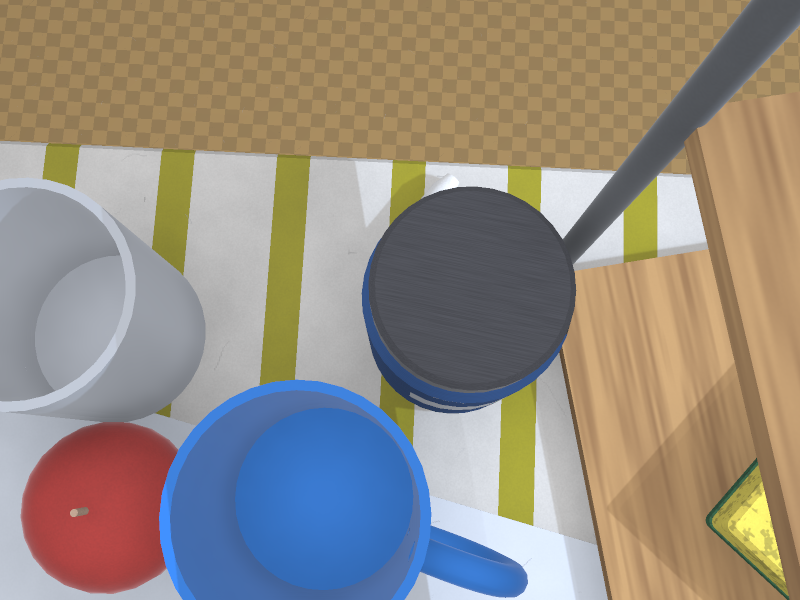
How far is the jar at (467, 299) from where the picture was taken, in centimetres? -> 25.7
Please determine how far apart the jar at (467, 299) and the mug at (310, 505) are. (Unit: centimetres) -> 12.8
In terms of distance to the camera, which is greater: the spot at (229, 131) or the mug at (310, 505)? -> spot at (229, 131)
